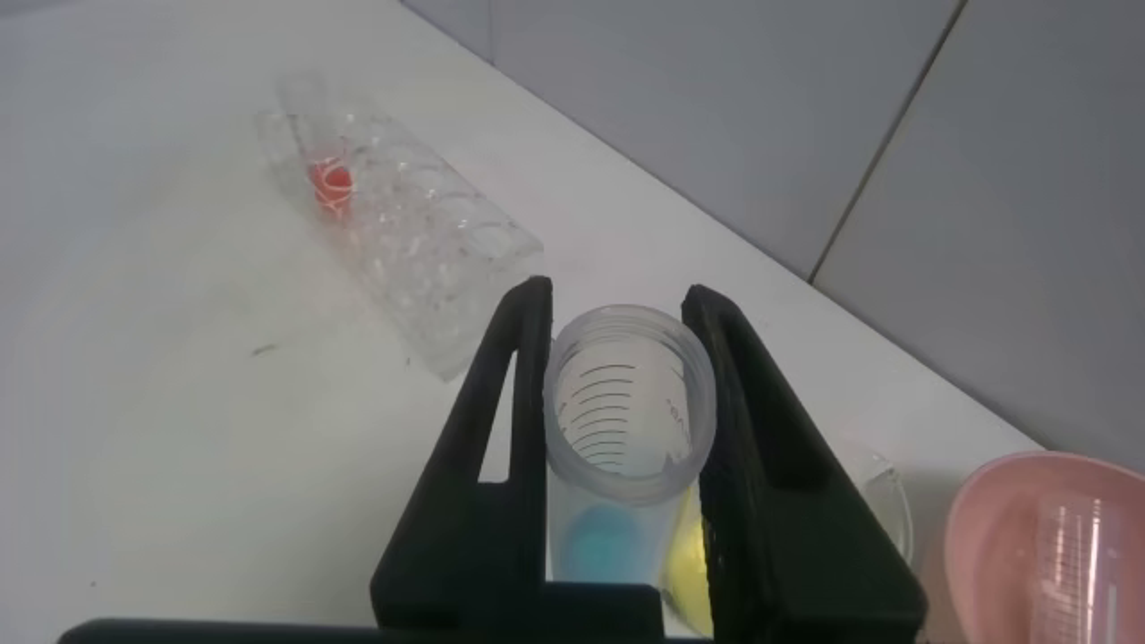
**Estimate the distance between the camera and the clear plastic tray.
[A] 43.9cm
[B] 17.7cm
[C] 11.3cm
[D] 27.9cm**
A

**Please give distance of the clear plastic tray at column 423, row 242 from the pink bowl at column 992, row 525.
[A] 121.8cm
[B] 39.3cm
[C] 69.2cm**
B

